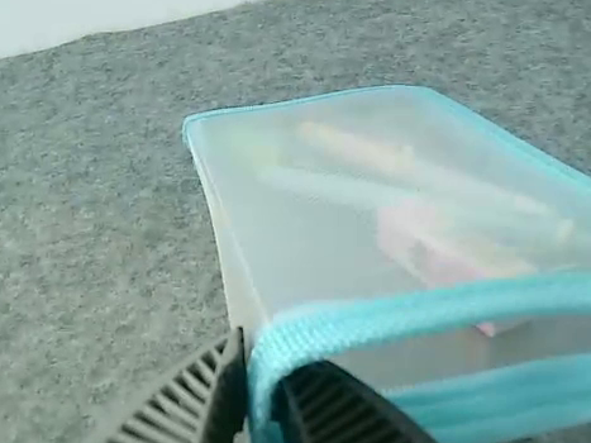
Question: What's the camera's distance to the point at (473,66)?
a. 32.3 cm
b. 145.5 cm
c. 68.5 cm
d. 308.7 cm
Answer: a. 32.3 cm

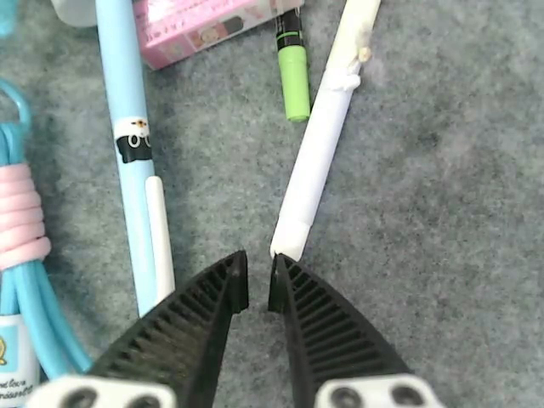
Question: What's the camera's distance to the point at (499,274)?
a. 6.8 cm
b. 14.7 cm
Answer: b. 14.7 cm

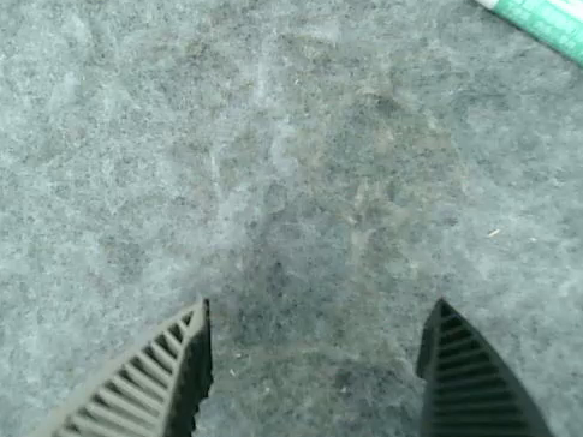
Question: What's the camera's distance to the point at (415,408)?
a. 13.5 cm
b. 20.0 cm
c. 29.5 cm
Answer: a. 13.5 cm

